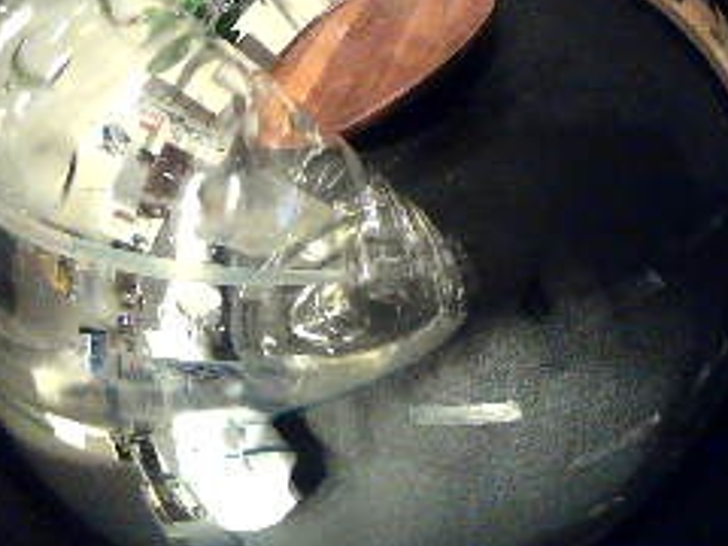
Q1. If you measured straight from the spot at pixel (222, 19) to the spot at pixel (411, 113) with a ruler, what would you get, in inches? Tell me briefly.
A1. From the spot at pixel (222, 19) to the spot at pixel (411, 113) it is 12.0 inches.

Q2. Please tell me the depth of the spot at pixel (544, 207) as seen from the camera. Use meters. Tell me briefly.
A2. The depth of the spot at pixel (544, 207) is 0.085 meters.

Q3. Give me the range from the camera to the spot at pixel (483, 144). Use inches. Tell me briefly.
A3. The depth of the spot at pixel (483, 144) is 4.0 inches.

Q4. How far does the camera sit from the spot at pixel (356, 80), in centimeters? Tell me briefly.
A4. The estimated depth of the spot at pixel (356, 80) from the camera is 10.9 centimeters.

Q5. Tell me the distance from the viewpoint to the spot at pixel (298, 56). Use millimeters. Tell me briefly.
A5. The z-distance from the camera to the spot at pixel (298, 56) is 166 millimeters.

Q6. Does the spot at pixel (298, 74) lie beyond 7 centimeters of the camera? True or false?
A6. True

